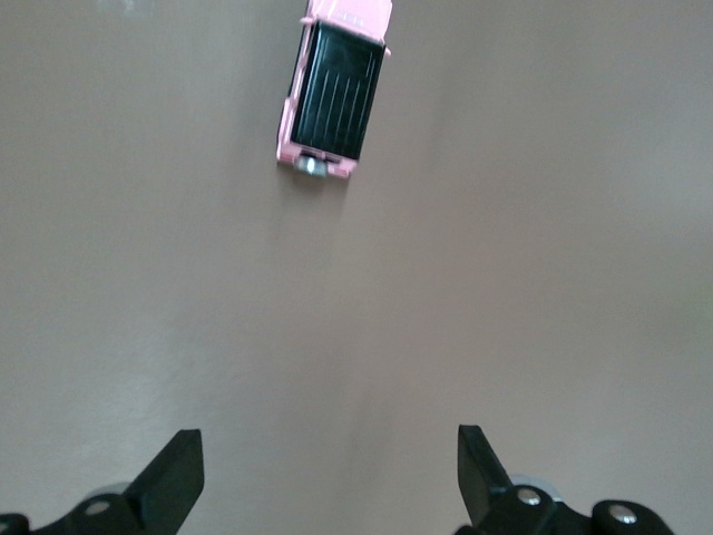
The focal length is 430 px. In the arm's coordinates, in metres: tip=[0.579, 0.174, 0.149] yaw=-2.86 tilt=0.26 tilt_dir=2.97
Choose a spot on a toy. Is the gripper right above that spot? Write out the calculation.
Toy: at (342, 47)
Spot straight below the gripper: (295, 317)
Error right in the picture ≈ 0.031 m
Error up in the picture ≈ 0.171 m
Picture right, in the arm's axes = (cos(yaw), sin(yaw)) = (cos(-2.86), sin(-2.86)) = (-0.961, -0.278)
Picture up, in the arm's axes = (-sin(yaw), cos(yaw)) = (0.278, -0.961)
Move = error right × picture right + error up × picture up = 0.031 × (-0.961, -0.278) + 0.171 × (0.278, -0.961) = (0.018, -0.173) m
New position = tip + move = (0.579, 0.174) + (0.018, -0.173) = (0.597, 0.001) m
Length of the move = √(0.018² + (-0.173)²) = 0.174 m
Lined up (within 0.02 m)? 0.174 ≥ 0.02, so no
